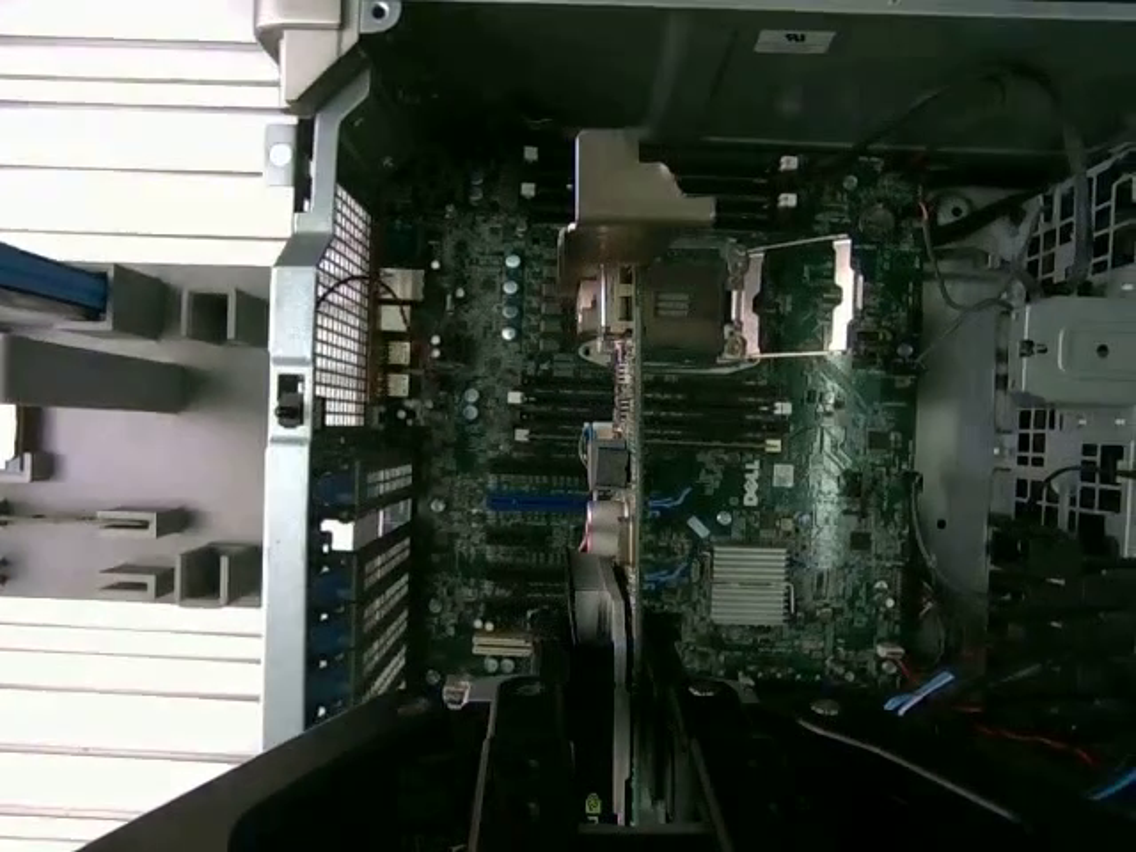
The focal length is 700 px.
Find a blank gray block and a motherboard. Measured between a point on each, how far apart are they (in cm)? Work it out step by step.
Blank gray block: at (41, 373), depth ≈ 30.4 cm
Motherboard: at (774, 533), depth ≈ 40.1 cm
Offset across the image ≈ 36.0 cm
Depth offset = 40.1 - 30.4 = 9.7 cm
Straight-line distance = √(offset across the image² + depth offset²) = √(36.0² + 9.7²) = 37.3 cm
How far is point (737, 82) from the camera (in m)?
0.329
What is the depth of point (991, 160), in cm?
39.4
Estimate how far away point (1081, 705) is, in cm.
32.4
